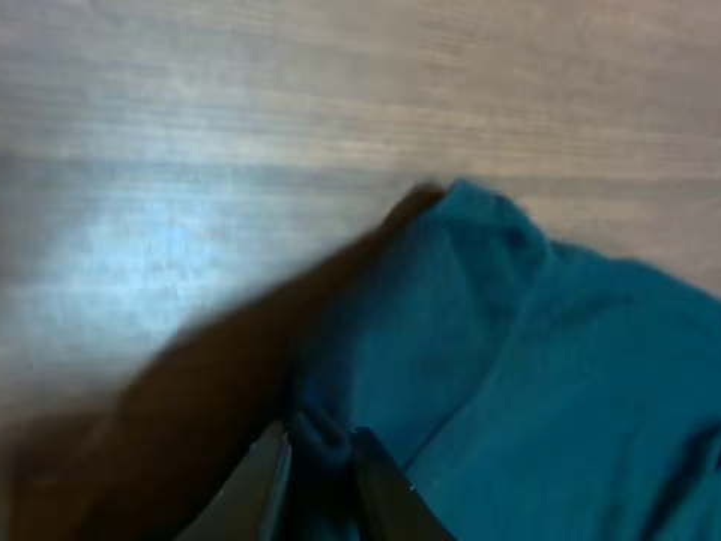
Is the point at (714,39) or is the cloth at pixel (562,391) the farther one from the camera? The point at (714,39).
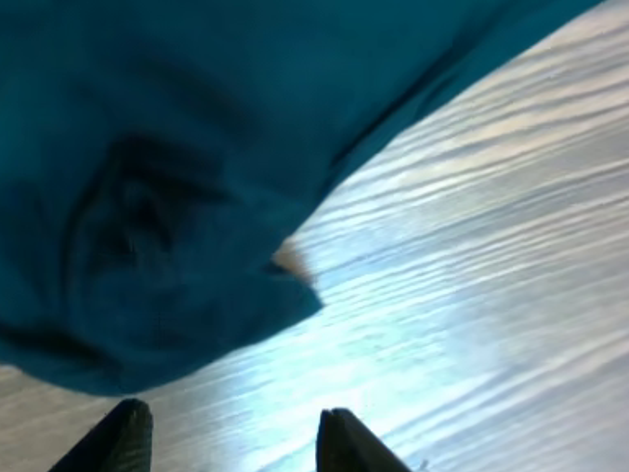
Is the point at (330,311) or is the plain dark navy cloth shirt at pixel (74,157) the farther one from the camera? The point at (330,311).
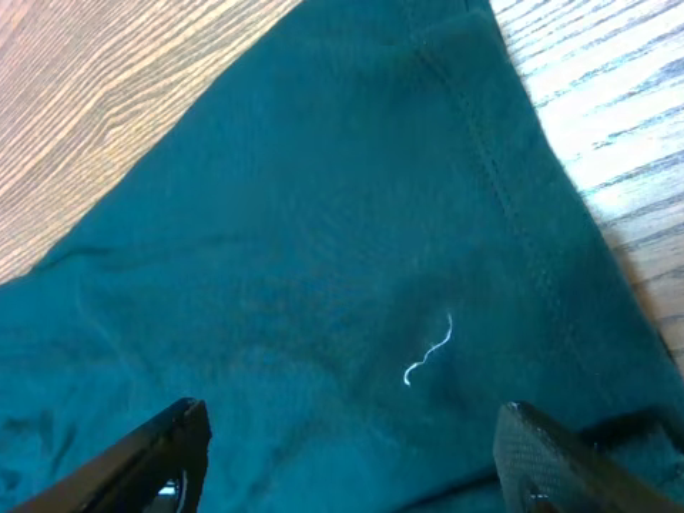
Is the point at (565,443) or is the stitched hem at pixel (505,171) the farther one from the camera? The stitched hem at pixel (505,171).
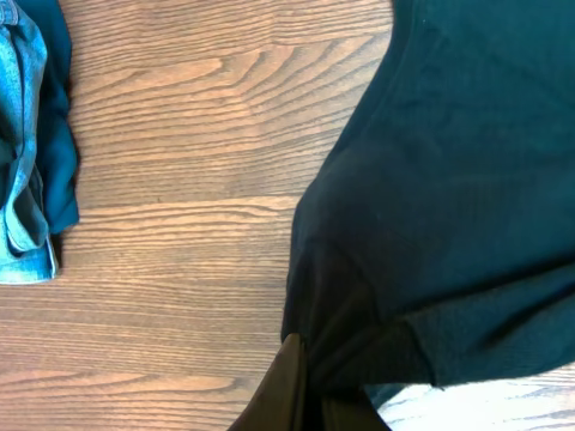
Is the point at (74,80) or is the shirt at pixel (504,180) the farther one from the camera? The point at (74,80).
